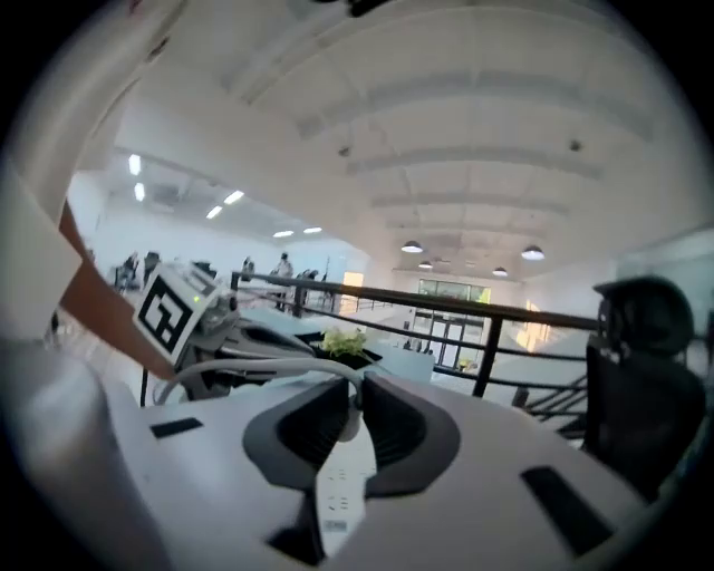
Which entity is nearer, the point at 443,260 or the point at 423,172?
the point at 423,172

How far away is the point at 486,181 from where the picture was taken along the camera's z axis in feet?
9.66

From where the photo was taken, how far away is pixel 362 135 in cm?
253.4

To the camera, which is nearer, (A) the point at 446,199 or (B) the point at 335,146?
(B) the point at 335,146

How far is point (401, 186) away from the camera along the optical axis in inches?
160.22

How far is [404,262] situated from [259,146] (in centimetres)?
637.4

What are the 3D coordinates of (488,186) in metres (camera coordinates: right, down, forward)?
(3.125, -2.419, 3.126)

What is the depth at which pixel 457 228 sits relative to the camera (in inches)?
196.83

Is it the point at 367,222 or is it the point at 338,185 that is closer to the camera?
the point at 338,185

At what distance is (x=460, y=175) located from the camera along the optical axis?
308.6 centimetres

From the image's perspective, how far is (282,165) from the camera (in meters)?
2.47

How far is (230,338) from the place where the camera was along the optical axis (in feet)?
0.46

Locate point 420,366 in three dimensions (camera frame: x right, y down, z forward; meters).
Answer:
(0.233, 0.306, 0.588)

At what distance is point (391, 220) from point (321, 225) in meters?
3.04

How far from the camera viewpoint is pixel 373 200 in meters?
4.93

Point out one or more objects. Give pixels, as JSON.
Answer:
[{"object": "power strip", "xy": [337, 492]}, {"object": "plug", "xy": [351, 425]}]

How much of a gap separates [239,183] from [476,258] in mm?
7291

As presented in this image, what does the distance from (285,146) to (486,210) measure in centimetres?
514.9
